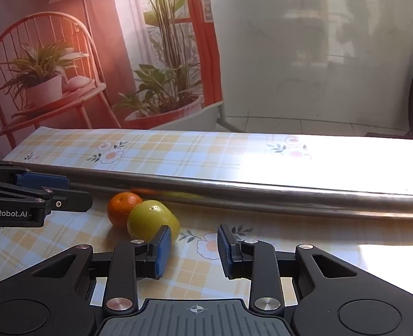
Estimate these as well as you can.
[request] In three-dimensional space, how far apart are the green fruit at (149, 219) and the surface at (12, 172)? Reply in plain English.
[reply] approx 14.3 cm
[request] In three-dimensional space, how far apart are the surface at (356, 112) and the surface at (134, 74)? Reply in plain English.
[reply] approx 112.5 cm
[request] In three-dimensional space, how far apart are the surface at (6, 29) and the surface at (271, 85)? Reply in plain English.
[reply] approx 121.0 cm
[request] In three-dimensional space, how far apart are the surface at (14, 240) and the surface at (261, 51)? Reply in plain English.
[reply] approx 122.2 cm
[request] How far off is the green fruit at (149, 219) from whoever took this picture? Reply in plain English.
[reply] The depth is 20.9 cm.
[request] Can you tell how much farther the camera is from the surface at (261, 51) than from the surface at (6, 29)? Reply in plain English.
[reply] Approximately 58.6 cm.
[request] Please tell me the depth of the surface at (271, 85) as seen from the camera. Reply in plain English.
[reply] That's 122.9 cm.
